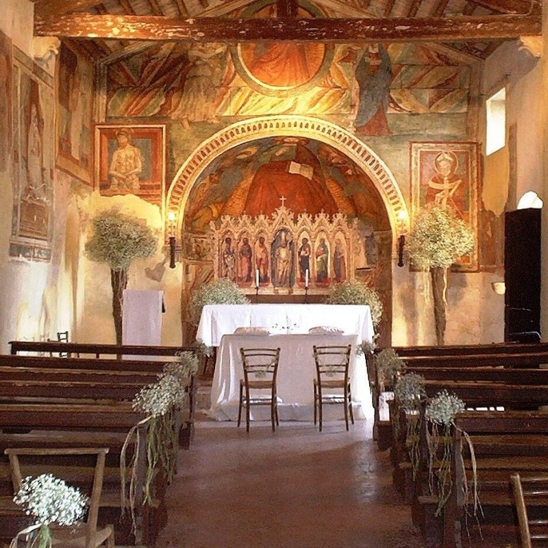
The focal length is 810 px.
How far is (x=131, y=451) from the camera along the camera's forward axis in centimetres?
538

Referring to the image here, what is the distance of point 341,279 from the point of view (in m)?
15.5

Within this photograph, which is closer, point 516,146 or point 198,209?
point 516,146

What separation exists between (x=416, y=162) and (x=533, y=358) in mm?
7498

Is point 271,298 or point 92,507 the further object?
point 271,298

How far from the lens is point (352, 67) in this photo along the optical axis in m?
14.7

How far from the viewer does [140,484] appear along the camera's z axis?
490 centimetres

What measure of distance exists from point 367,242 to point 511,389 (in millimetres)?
10233

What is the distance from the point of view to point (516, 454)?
5.31 meters

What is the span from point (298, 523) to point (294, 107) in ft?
33.1

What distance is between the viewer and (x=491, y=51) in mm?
13883

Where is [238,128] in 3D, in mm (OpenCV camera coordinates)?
(-639, -2637, 14609)

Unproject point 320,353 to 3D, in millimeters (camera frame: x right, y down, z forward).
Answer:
(558, 955, 9734)

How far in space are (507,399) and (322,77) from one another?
9.99 metres

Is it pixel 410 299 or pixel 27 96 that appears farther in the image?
pixel 410 299

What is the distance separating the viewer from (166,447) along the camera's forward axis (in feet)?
21.4

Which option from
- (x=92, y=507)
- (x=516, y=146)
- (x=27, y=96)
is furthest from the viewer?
(x=516, y=146)

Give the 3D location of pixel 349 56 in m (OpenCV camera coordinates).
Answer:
(1.38, -3.96, 14.66)

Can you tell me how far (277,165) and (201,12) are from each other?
3560 mm

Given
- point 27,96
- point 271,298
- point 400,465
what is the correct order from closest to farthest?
point 400,465 < point 27,96 < point 271,298

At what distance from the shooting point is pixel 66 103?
1312 cm

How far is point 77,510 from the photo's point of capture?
3369mm

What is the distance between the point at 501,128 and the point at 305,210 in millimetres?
4423
